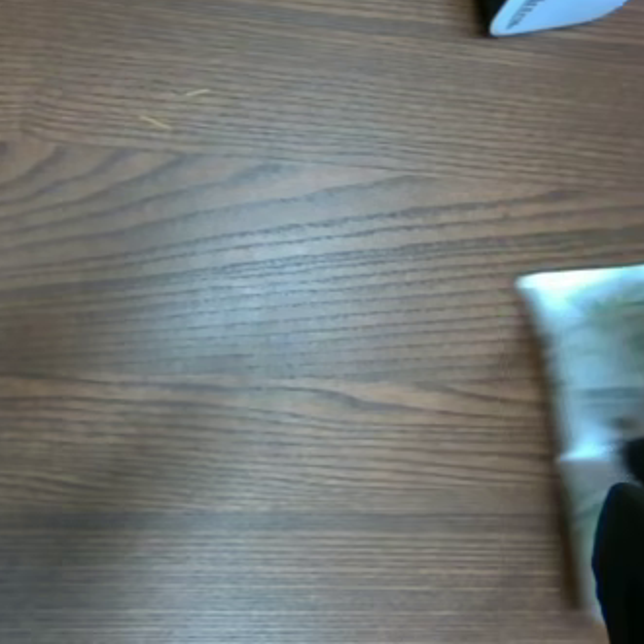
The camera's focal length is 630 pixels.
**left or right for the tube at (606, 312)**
right

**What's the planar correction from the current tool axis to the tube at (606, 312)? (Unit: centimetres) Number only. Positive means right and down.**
(21.4, 10.4)

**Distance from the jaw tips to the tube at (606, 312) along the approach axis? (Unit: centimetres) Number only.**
26.8

